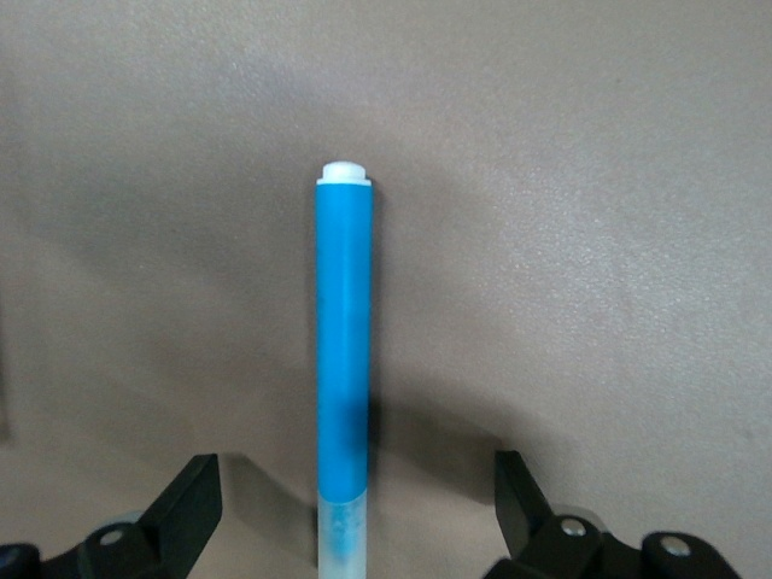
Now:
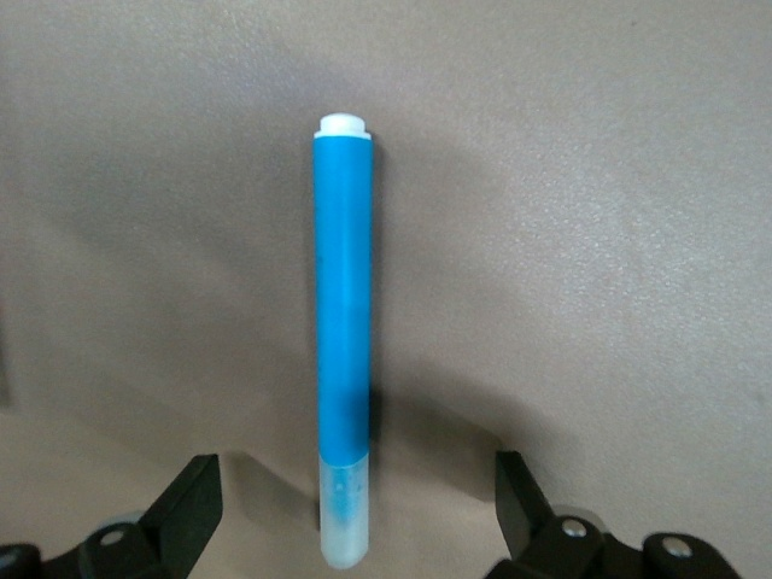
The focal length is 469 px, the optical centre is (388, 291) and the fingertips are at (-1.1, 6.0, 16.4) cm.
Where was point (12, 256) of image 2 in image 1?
[15, 274]
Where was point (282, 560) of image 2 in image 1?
out of view
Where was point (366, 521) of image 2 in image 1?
[363, 556]
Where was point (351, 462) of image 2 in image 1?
[350, 499]
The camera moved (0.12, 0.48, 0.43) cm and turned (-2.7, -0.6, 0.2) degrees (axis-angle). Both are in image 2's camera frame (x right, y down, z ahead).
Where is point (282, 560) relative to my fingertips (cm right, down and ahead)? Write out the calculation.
Same point in image 1: out of view, so can't triangulate
Depth ≈ 15.8 cm
Right of the camera = (x − centre x) × depth ÷ focal length = (282 − 388) × 15.8 ÷ 469 = -3.6 cm
Down from the camera = (y − centre y) × depth ÷ focal length = (560 − 291) × 15.8 ÷ 469 = 9.1 cm
Offset = (right, down, depth) − fingertips = (-3.6, 9.1, 15.8) − (-1.1, 6.0, 16.4) = (-2.5, 3.1, -0.6) cm
If I closed now, would that point be between the fingertips? no
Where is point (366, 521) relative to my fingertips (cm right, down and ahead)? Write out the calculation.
Same point in image 1: (363, 556)
Lens distortion: small
Without the rotation = (363, 556) rotated by (2.7, 0.6, -0.2) degrees = (369, 528)
Parallax in y = 528 − 521 = 7 px, too small to triangulate
Depth ≈ 14.5 cm
Right of the camera = (x − centre x) × depth ÷ focal length = (366 − 388) × 14.5 ÷ 469 = -0.7 cm
Down from the camera = (y − centre y) × depth ÷ focal length = (521 − 291) × 14.5 ÷ 469 = 7.1 cm
Offset = (right, down, depth) − fingertips = (-0.7, 7.1, 14.5) − (-1.1, 6.0, 16.4) = (0.4, 1.1, -1.9) cm
If I closed now, would that point be between the fingertips? yes
